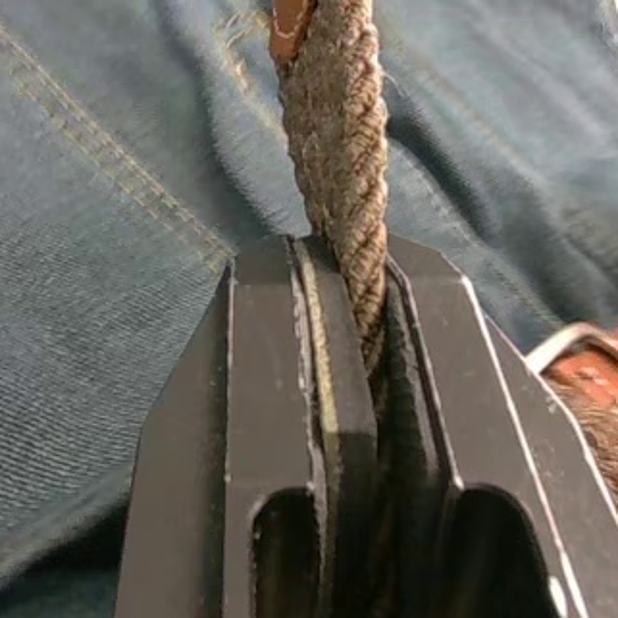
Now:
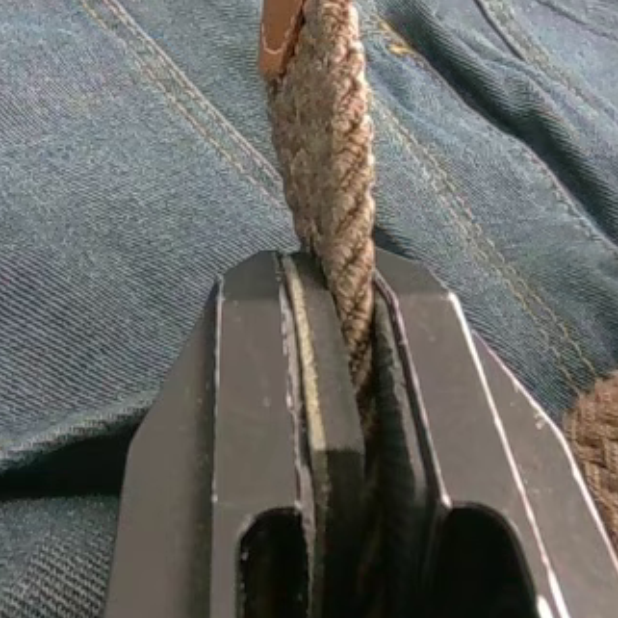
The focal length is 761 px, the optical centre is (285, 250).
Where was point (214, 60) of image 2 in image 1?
[95, 72]
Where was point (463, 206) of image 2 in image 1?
hidden
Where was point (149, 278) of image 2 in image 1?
[72, 344]
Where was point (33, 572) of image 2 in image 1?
out of view
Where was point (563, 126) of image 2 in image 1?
[433, 130]
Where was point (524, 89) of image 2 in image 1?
[396, 90]
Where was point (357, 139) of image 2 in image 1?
moved
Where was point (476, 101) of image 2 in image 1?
hidden
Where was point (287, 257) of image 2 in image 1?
on the gripper
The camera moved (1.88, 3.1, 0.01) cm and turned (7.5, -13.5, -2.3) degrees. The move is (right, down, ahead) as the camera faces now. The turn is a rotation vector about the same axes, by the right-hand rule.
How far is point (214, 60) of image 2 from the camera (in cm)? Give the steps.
Same point in image 1: (95, 72)
Lens distortion: small
With the camera's turn undone = (95, 72) rotated by (-7.5, 13.5, 2.3) degrees = (285, 175)
Shift in y = 175 − 60 = 115 px
Pixels from centre = 175 − 250 = -75 px
Depth = (focal length × move down − pixels from centre × move ahead) ÷ shift = (761 × 3.1 − (-75) × 0.01) ÷ 115 = (2359.1 − (-0.75)) ÷ 115 = 2359.85 ÷ 115 = 20.5 cm
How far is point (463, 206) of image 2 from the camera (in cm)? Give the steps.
Same point in image 1: hidden, so can't triangulate
Depth by eye ≈ 18.3 cm
